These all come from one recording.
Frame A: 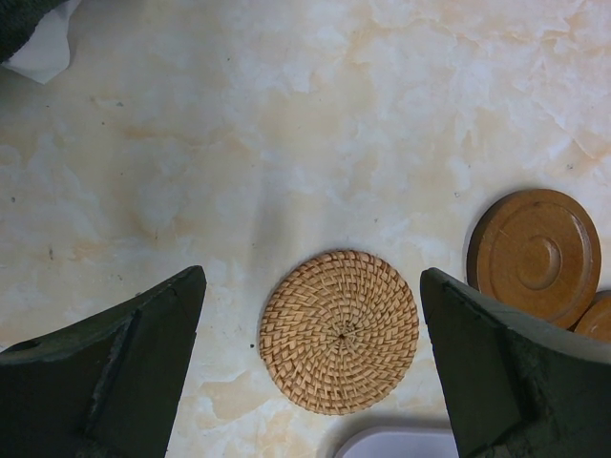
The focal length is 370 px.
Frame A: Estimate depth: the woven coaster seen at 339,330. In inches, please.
The depth is 9.4 in.

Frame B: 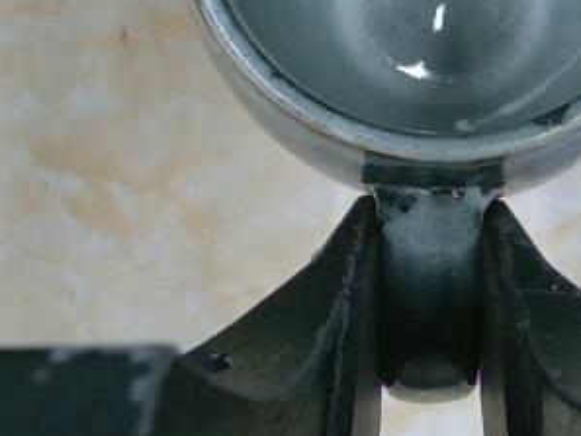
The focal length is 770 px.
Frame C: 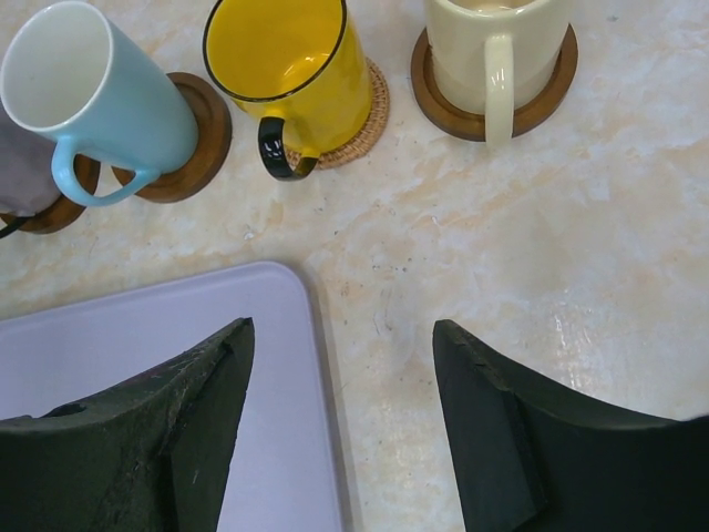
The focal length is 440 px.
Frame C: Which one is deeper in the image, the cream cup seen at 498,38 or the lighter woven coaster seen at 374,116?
Probably the lighter woven coaster.

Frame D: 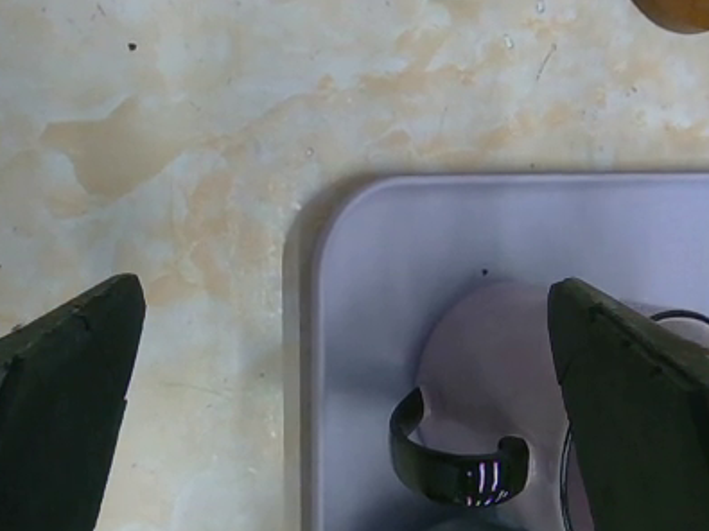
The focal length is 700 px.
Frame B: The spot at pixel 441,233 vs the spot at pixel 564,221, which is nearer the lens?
That's the spot at pixel 441,233.

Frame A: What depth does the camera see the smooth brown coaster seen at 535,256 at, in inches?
10.6 in.

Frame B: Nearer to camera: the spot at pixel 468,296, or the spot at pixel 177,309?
It's the spot at pixel 468,296.

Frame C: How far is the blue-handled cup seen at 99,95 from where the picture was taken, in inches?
Approximately 9.5 in.

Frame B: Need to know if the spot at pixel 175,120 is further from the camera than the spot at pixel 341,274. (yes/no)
yes

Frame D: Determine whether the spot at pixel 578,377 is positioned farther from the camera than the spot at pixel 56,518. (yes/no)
yes

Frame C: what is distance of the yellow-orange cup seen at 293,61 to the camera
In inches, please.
Around 12.5 in.

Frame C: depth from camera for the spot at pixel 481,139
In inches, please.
Close to 11.4 in.

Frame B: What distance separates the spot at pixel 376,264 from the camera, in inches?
4.6 in.

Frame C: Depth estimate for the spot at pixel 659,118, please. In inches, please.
Roughly 10.6 in from the viewpoint.

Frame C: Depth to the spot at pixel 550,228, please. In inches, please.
Roughly 10.8 in from the viewpoint.

